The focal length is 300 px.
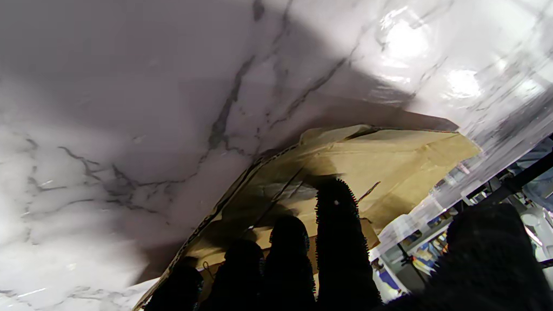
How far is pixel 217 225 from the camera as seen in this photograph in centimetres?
11.9

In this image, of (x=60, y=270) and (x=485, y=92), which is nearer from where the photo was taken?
(x=60, y=270)

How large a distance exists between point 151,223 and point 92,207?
27 millimetres

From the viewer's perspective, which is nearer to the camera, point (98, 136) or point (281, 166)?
point (98, 136)

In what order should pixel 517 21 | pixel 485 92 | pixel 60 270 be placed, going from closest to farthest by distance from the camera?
1. pixel 60 270
2. pixel 517 21
3. pixel 485 92

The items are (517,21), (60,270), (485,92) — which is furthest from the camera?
(485,92)

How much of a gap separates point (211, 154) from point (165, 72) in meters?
0.036

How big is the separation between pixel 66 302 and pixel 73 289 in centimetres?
1.3

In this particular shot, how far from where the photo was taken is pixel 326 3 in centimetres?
7.2

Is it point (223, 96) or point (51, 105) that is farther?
point (223, 96)

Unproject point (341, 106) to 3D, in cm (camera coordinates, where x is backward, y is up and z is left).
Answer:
(-11.3, 1.9, -2.5)

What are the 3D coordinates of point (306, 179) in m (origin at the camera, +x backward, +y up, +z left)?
(-0.124, -0.010, -0.013)

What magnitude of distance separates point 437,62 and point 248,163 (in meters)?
0.090

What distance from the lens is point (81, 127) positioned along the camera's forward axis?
0.065 meters

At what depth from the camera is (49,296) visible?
11.7cm

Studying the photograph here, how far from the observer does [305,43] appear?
0.079 m

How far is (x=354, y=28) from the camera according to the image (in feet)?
0.274

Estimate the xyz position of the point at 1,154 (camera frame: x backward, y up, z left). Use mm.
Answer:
(-61, 0, 58)

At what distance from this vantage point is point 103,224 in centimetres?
9.7

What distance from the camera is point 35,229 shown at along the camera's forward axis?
0.274 feet

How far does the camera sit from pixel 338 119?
0.116 meters

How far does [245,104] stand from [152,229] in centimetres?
6.5

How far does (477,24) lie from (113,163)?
0.461ft
